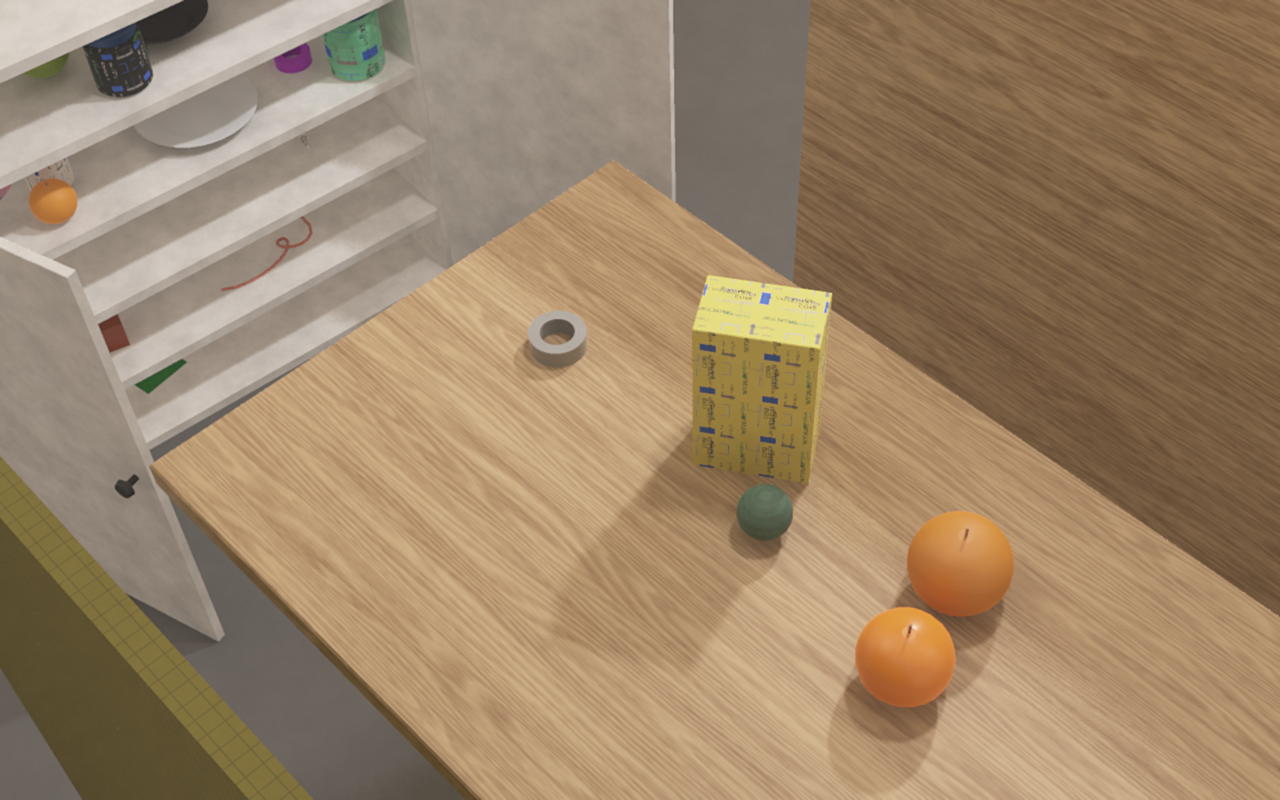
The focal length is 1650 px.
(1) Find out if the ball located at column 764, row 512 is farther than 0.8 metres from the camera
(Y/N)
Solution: Y.
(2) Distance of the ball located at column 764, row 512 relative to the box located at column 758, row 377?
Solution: 0.11 metres.
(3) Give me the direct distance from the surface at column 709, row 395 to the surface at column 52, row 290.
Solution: 0.91 metres.
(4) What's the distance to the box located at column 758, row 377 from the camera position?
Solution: 1.30 metres.
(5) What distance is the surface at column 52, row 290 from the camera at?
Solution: 1.87 metres.
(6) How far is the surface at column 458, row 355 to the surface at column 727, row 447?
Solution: 0.28 metres.
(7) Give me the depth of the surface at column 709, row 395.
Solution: 1.33 metres.
